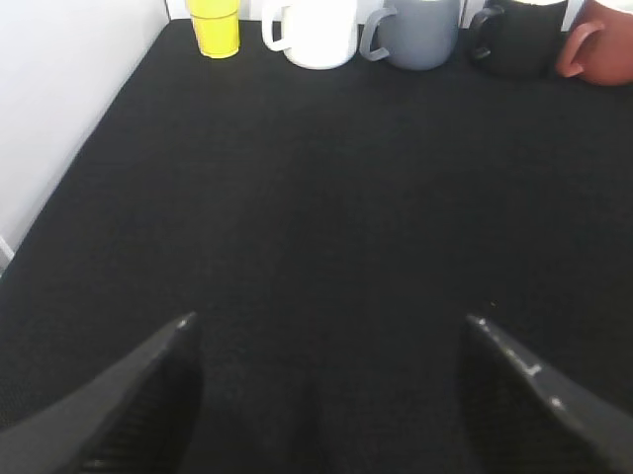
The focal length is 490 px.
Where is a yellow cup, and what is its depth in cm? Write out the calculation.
Position in the image: (215, 26)
Opposite edges: (194, 29), (238, 29)
Span in the image = 238 - 194 = 44 px
Actual span ≈ 4.8 cm
Distance from the camera = focal length × actual span / span in the image = 490 × 4.8 / 44 = 53.5 cm
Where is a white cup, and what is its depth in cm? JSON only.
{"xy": [315, 30], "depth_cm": 49.9}
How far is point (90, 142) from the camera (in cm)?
44.2
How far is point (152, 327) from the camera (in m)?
0.306
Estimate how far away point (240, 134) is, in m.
0.448
